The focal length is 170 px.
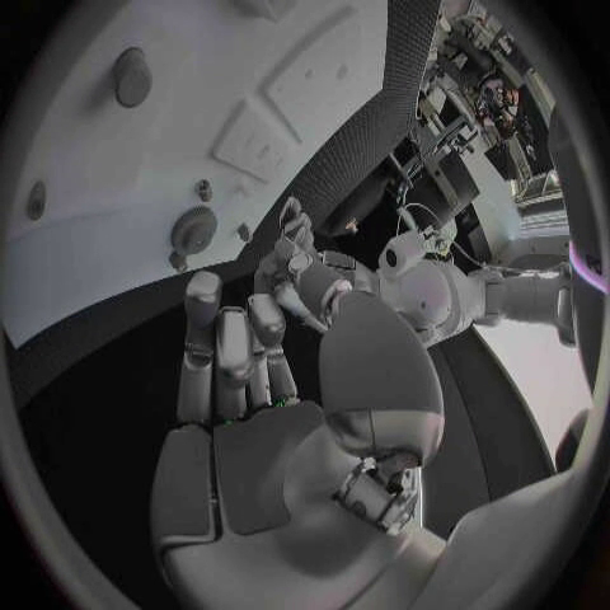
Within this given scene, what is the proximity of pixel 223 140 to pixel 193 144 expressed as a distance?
2.7cm

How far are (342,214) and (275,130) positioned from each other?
1320mm

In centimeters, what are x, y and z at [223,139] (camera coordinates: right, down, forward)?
(-6.8, -11.7, 11.6)

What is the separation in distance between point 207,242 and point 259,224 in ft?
0.472

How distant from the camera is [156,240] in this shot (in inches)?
5.72

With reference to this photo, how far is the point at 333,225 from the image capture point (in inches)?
54.86

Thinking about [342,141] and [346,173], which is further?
[346,173]

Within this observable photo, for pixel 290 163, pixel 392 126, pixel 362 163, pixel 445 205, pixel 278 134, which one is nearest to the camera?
pixel 278 134

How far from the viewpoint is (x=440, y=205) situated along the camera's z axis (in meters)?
0.841

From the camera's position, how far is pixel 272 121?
136 mm

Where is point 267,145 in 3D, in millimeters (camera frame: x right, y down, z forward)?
(-37, -144, 160)

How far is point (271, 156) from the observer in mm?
180

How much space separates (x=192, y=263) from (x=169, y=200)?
0.423 feet

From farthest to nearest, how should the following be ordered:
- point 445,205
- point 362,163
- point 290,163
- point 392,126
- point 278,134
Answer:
point 445,205 > point 362,163 > point 392,126 > point 290,163 > point 278,134

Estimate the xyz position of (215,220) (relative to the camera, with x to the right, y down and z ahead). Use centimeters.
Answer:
(-10.5, -8.3, 18.8)

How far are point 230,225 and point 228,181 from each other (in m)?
0.083

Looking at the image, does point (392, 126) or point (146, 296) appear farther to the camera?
point (392, 126)

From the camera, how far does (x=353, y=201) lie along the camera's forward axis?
126.0cm

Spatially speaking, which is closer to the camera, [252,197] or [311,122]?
[311,122]

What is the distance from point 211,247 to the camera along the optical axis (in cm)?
25.0

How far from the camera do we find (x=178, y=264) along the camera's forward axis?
0.610 feet

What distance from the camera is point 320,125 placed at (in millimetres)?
189

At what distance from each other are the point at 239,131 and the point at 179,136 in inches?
2.19
